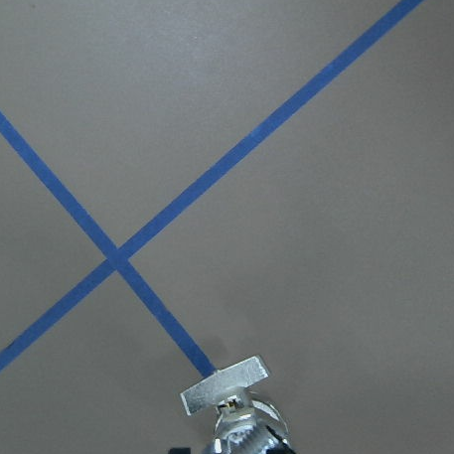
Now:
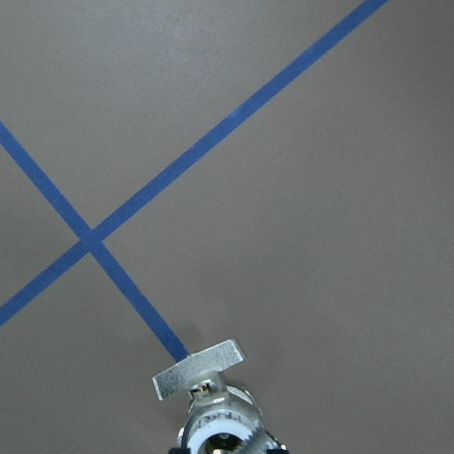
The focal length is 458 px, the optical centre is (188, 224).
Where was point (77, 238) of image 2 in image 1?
[104, 257]
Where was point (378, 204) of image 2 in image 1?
[399, 219]
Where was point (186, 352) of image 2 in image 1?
[212, 367]
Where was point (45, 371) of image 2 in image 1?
[76, 385]
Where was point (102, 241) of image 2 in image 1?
[128, 260]
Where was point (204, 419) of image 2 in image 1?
[231, 435]
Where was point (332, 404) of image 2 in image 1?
[356, 417]
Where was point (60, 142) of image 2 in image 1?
[85, 164]
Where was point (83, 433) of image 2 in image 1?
[114, 446]
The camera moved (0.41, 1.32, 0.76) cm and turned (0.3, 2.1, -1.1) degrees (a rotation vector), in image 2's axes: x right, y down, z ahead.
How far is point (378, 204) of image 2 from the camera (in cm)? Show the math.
Match in image 1: (399, 219)
Lens distortion: small
With the camera's turn undone = (399, 219) rotated by (-0.3, -2.1, 1.1) degrees = (379, 225)
Parallax in y = 225 - 204 = 21 px
Pixels from centre = 225 - 224 = 1 px
Depth = (focal length × move down - pixels from centre × move ahead) / parallax = (458 × 1.32 - 1 × 0.76) / 21 = (604.56 - 0.76) / 21 = 603.8 / 21 = 28.8 cm
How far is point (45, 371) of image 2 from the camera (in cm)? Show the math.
Match in image 1: (76, 385)
Lens distortion: small
With the camera's turn undone = (76, 385) rotated by (-0.3, -2.1, 1.1) degrees = (55, 387)
Parallax in y = 387 - 371 = 16 px
Pixels from centre = 387 - 224 = 163 px
Depth = (focal length × move down - pixels from centre × move ahead) / parallax = (458 × 1.32 - 163 × 0.76) / 16 = (604.56 - 123.88) / 16 = 480.68 / 16 = 30.0 cm
